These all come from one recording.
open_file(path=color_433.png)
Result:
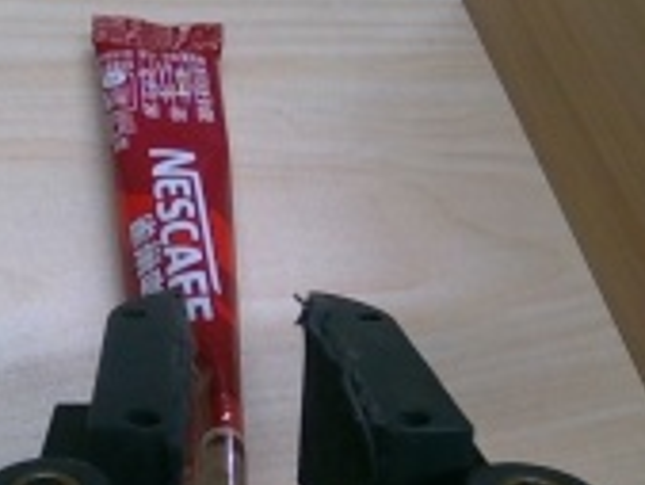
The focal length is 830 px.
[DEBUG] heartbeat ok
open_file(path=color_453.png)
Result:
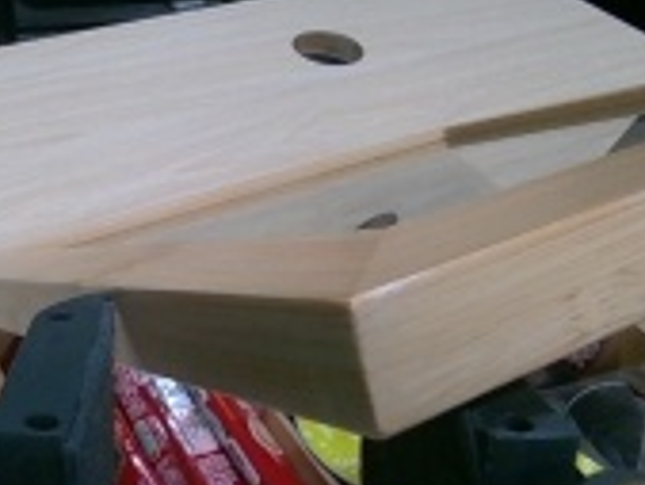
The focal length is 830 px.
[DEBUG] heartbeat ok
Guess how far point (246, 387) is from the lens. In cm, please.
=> 9.2 cm.
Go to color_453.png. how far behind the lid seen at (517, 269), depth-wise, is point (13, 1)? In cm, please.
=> 115.2 cm.
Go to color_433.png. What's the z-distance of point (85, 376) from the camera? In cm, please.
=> 13.0 cm.
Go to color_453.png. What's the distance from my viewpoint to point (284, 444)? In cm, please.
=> 23.9 cm.
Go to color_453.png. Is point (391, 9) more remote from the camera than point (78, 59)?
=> Yes.
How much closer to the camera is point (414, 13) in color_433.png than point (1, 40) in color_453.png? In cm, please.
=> 104.3 cm.
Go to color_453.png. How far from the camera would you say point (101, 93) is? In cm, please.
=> 50.8 cm.
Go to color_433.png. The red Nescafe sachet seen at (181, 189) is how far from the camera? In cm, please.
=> 13.7 cm.
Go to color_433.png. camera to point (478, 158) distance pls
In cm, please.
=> 18.6 cm.
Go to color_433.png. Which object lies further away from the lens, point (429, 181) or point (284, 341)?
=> Point (429, 181).
